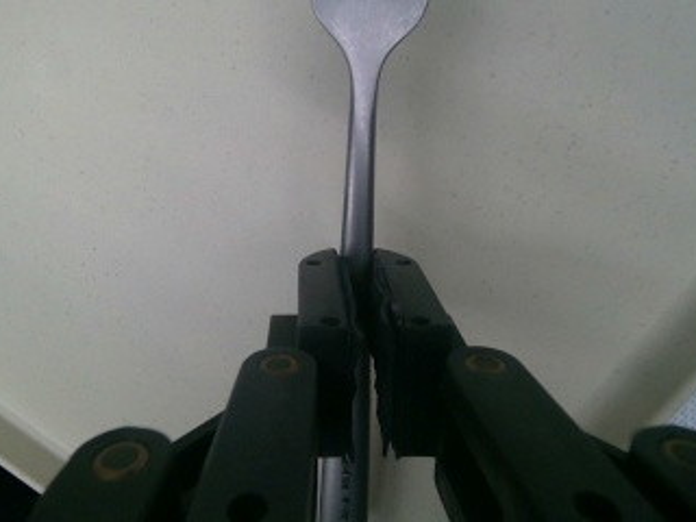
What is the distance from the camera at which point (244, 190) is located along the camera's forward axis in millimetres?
135

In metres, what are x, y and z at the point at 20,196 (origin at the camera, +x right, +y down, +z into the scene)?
(-0.109, -0.021, 0.149)

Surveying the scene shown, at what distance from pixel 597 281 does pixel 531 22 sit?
6.5cm

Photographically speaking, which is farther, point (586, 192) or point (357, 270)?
point (586, 192)

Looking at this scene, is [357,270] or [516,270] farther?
[516,270]

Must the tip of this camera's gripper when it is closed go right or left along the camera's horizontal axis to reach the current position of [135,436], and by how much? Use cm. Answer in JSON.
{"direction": "left", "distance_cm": 2.7}

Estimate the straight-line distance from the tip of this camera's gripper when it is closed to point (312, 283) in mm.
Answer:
26

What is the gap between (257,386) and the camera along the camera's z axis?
6.6 cm

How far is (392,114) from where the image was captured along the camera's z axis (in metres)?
0.124

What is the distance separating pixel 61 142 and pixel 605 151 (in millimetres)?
154

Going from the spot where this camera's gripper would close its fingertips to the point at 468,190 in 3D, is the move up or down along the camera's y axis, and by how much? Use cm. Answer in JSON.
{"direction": "up", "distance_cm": 2.5}

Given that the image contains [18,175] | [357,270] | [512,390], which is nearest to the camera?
[512,390]

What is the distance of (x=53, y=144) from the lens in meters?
0.143

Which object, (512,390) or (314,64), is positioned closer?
(512,390)

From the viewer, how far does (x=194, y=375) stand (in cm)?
15.1

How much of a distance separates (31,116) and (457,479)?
157 millimetres

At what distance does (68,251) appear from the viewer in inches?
5.91

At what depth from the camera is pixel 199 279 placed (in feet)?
0.471

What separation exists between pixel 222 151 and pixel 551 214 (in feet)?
0.295

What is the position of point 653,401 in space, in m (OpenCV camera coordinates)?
(0.078, 0.036, 0.127)

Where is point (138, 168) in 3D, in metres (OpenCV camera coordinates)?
(-0.064, -0.028, 0.140)

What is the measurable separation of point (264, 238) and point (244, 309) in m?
0.023

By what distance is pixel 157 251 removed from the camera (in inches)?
5.67

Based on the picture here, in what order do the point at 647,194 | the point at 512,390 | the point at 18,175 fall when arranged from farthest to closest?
the point at 18,175 > the point at 647,194 > the point at 512,390

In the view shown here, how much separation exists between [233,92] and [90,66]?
0.153ft

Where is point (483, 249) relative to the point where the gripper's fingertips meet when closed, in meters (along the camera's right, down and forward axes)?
(0.035, -0.010, 0.014)

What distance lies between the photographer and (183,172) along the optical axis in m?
0.137
